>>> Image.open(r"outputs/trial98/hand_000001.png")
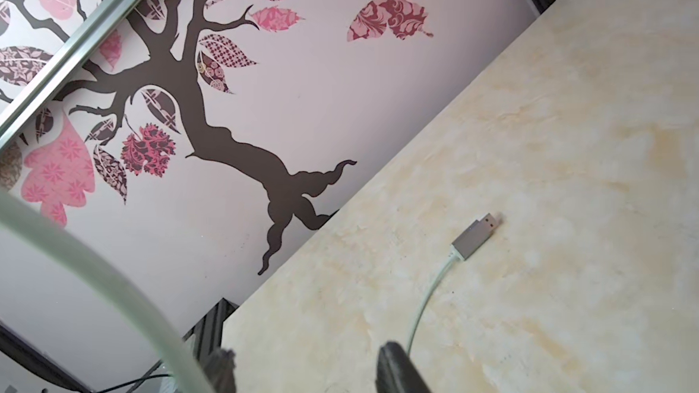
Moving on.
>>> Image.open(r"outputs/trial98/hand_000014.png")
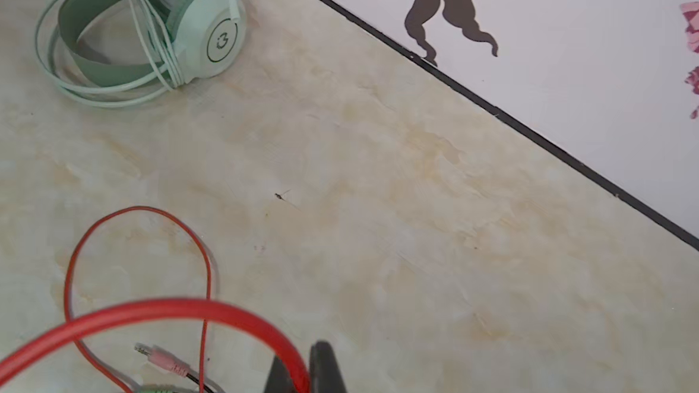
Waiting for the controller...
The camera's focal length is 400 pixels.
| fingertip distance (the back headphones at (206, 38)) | 15.0 inches |
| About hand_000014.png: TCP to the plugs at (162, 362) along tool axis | 6.1 inches |
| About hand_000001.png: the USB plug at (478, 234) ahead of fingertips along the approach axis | 9.1 inches |
